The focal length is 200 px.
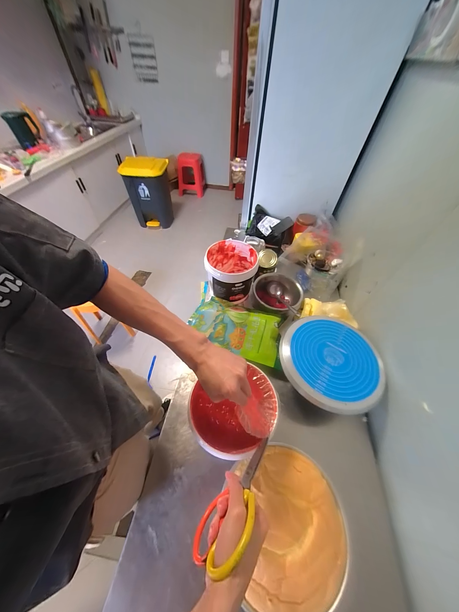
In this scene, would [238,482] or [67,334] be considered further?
[238,482]

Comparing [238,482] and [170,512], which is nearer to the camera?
[238,482]

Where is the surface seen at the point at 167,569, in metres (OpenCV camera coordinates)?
(-0.134, 0.570, 0.438)

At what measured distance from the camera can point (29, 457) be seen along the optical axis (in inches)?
6.89

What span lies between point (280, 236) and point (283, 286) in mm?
357

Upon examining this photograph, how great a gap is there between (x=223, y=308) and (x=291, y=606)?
66.6cm

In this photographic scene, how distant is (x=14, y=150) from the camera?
5.336 feet

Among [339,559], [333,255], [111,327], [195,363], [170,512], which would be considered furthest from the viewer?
[111,327]

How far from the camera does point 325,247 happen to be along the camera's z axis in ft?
3.313

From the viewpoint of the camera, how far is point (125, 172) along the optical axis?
203.8cm

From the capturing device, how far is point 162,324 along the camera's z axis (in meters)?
0.347

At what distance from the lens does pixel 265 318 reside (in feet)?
2.453

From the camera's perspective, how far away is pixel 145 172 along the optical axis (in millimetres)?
1995

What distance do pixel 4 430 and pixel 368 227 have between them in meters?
1.115

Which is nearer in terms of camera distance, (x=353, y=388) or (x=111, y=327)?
(x=353, y=388)

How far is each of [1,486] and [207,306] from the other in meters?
0.606

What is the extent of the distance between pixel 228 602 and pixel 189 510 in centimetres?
30.4

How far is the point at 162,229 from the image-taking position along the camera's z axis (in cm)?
253.7

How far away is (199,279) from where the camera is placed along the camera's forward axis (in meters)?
2.495

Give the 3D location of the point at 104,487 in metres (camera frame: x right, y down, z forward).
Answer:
(-0.217, 0.315, 0.353)

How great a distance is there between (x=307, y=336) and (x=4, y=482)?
64.0 centimetres

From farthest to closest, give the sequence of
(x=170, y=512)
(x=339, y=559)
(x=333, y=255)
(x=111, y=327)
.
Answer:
(x=111, y=327)
(x=333, y=255)
(x=170, y=512)
(x=339, y=559)

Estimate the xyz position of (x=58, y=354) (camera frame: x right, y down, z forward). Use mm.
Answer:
(-209, 59, 249)
